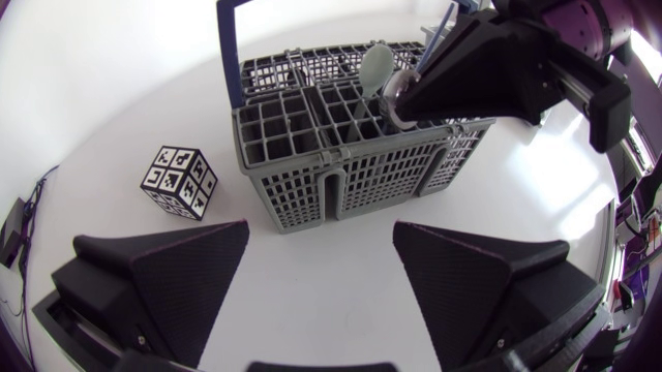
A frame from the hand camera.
<question>Estimate the true distance between point <205, 220> and point <338, 22>. Use centimetres. Just the number.</question>
<answer>63.0</answer>
<question>Is point <214, 54> more in the foreground than point <443, 281>?</question>
<answer>nope</answer>
<question>Work out which of point <338, 22> and point <159, 126> is closer to the camera.</question>
<answer>point <159, 126></answer>
